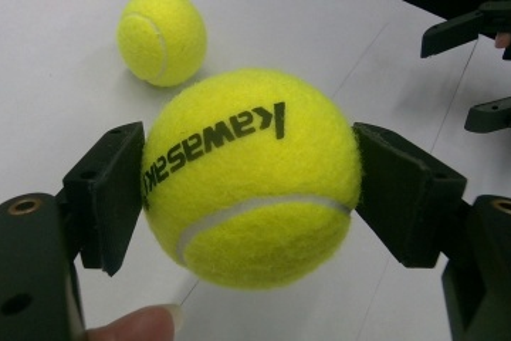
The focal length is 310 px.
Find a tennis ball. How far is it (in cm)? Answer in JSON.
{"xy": [250, 161], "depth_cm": 7.9}
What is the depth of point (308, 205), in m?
0.08
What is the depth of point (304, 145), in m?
0.08
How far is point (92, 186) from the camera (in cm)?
7.4
